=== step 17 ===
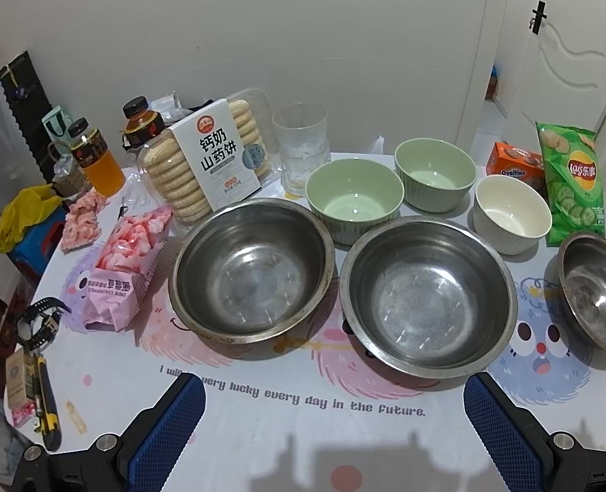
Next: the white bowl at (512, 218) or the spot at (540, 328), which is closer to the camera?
Closer: the spot at (540, 328)

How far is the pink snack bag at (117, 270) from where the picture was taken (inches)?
Depth: 12.3 inches.

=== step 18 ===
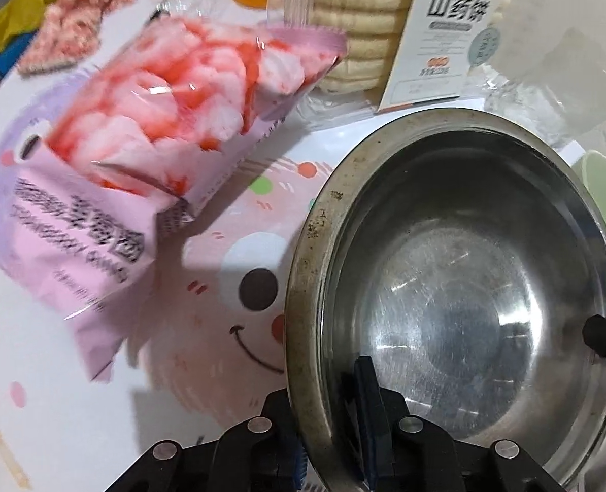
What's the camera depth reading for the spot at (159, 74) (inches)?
The camera is 3.5 inches from the spot at (159, 74).

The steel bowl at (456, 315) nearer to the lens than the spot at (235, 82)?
No.

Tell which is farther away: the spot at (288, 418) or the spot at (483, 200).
The more distant is the spot at (483, 200).

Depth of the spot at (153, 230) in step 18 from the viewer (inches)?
The spot at (153, 230) in step 18 sits about 3.8 inches away.

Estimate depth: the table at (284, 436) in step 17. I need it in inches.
It's roughly 9.9 inches from the lens.

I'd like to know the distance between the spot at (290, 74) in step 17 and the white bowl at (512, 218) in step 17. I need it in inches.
I'd say 32.4 inches.

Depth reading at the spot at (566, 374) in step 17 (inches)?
The spot at (566, 374) in step 17 sits about 9.4 inches away.

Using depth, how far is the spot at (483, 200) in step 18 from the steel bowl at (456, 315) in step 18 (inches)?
My estimate is 2.4 inches.

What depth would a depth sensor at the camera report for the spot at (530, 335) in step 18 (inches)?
Looks like 5.5 inches.

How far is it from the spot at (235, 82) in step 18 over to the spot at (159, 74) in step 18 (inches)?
Straight line: 1.1 inches.

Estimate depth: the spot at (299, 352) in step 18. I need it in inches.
Depth: 3.2 inches.

